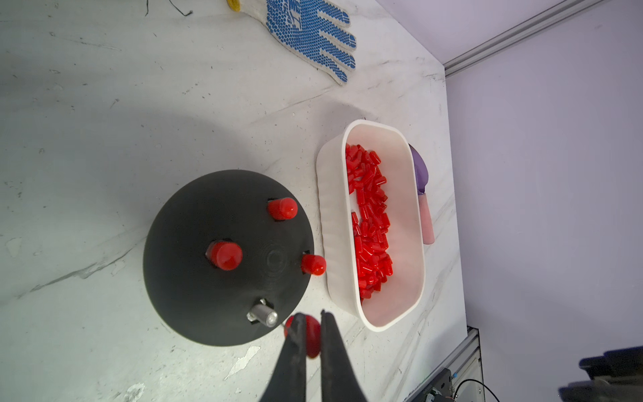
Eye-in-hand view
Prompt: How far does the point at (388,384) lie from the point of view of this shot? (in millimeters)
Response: About 373 mm

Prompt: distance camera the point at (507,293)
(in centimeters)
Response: About 59.3 cm

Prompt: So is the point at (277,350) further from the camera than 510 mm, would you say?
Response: No

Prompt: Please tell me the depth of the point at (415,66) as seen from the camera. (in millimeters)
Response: About 544 mm

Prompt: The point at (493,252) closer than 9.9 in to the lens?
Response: No

